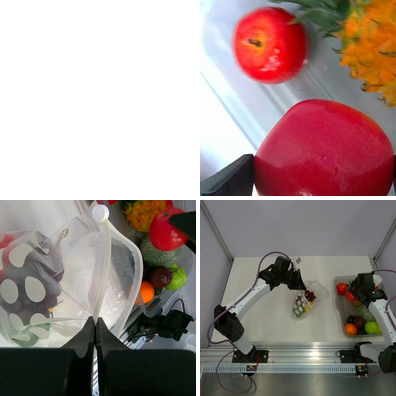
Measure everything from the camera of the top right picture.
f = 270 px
What's the minimum gripper opening that fits around the red apple located at 269,45, in centimetres?

7.6

From the camera, how far is the red round fruit located at 324,168, in centimetres?

11.5

Tell me how far it is between the red round fruit located at 324,168 and the red apple located at 269,45. Answer in centimetres.

17.9

